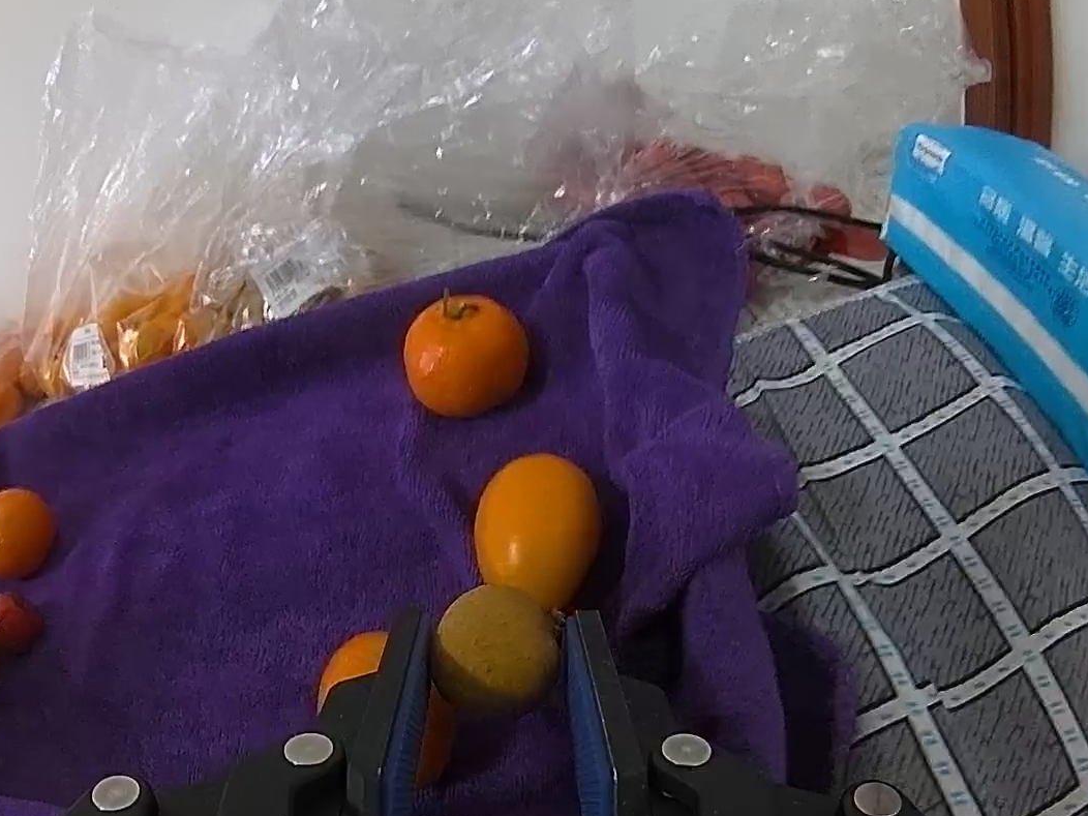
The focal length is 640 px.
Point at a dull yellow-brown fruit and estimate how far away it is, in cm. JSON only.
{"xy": [493, 642], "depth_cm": 10.9}
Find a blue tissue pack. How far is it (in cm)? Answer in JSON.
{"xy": [976, 190], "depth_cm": 15.1}
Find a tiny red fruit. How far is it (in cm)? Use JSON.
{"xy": [10, 620], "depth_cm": 18.7}
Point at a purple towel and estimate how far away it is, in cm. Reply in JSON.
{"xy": [252, 497], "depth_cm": 22.2}
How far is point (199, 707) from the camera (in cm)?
16.0
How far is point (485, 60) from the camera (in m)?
0.203
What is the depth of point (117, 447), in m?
0.266
